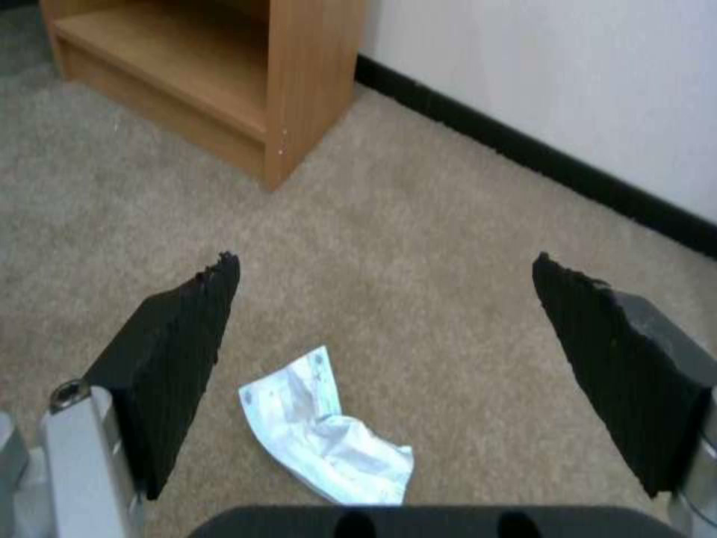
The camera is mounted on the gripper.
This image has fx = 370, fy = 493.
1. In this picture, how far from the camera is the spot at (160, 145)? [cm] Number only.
53.4
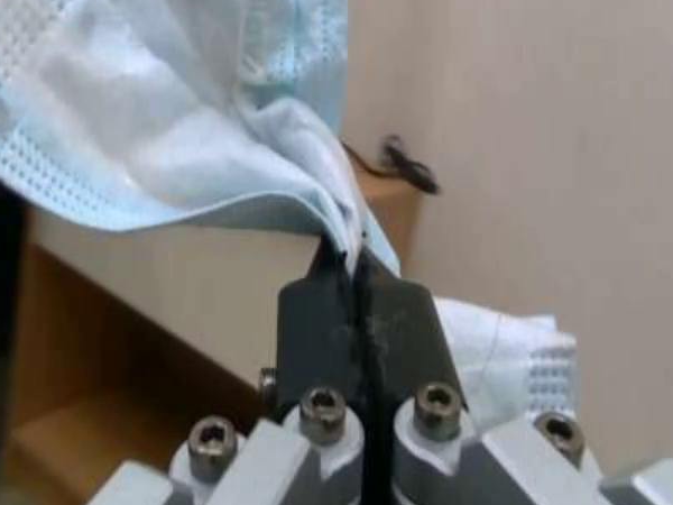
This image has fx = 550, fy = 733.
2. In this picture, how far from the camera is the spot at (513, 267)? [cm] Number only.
81.9
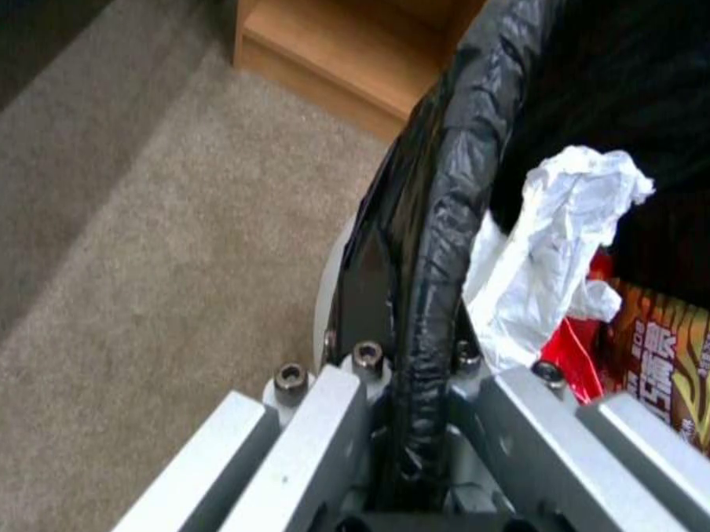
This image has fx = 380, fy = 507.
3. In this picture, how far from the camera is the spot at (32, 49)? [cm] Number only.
55.6
